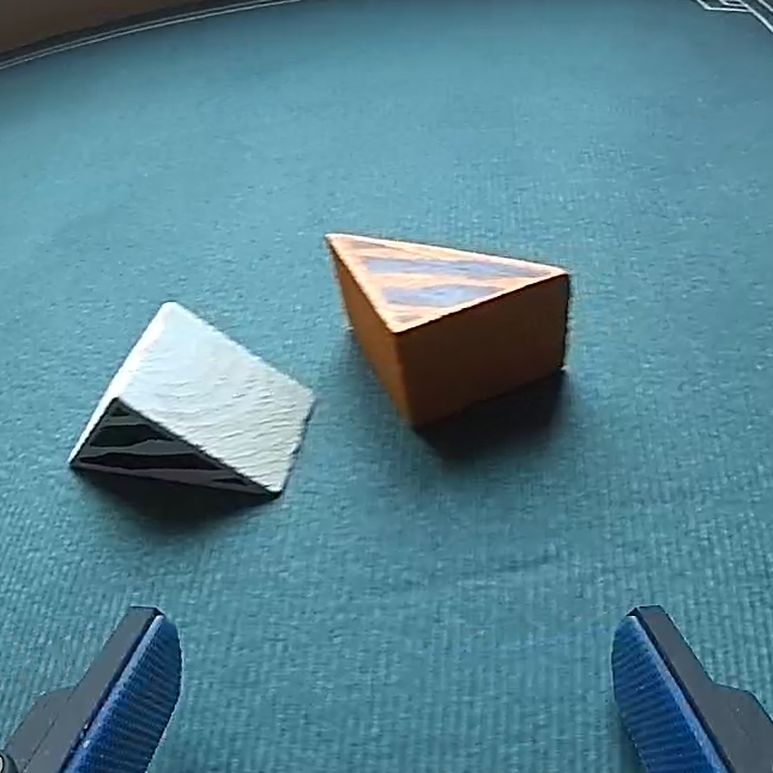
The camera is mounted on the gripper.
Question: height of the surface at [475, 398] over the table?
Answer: 0.0 centimetres

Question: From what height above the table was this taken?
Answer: 12.6 centimetres

